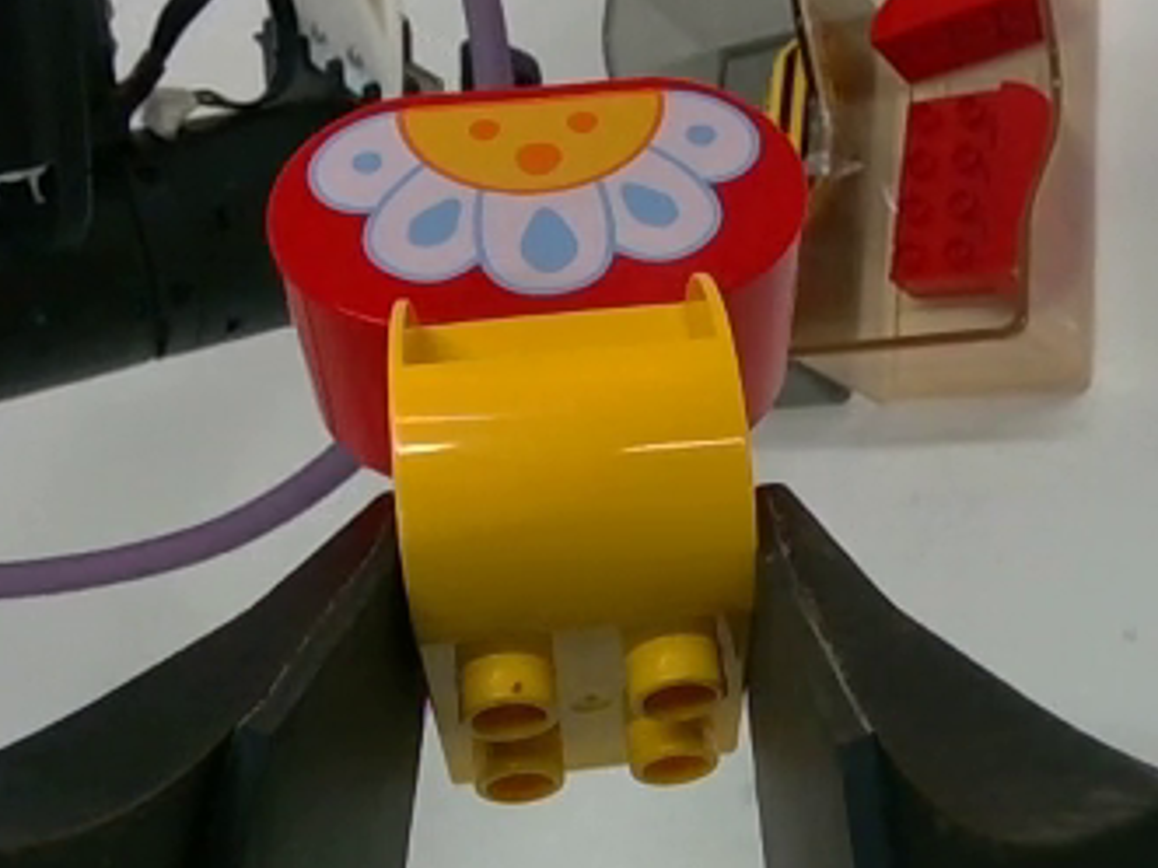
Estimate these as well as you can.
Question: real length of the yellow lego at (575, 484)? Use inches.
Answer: 1.8

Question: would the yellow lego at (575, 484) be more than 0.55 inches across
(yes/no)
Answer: Yes.

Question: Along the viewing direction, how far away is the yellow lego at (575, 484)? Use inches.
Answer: 5.0

